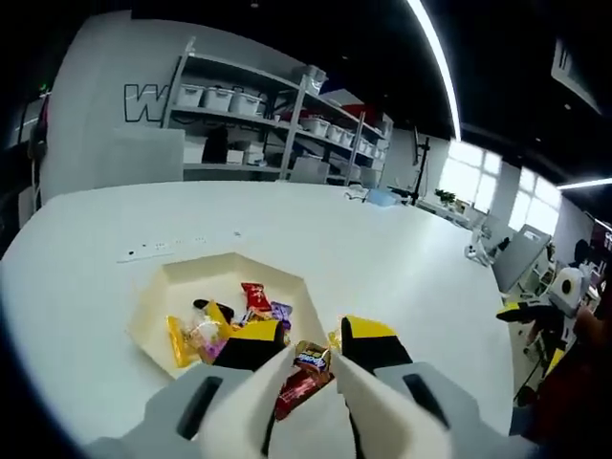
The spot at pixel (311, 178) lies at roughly 98.5 inches from the camera.
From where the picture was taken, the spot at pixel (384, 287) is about 13.3 inches away.
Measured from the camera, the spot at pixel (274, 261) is 13.7 inches away.
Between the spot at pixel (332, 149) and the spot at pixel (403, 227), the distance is 119.1 inches.
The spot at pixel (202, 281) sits 9.3 inches from the camera.
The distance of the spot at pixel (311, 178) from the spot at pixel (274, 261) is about 89.3 inches.
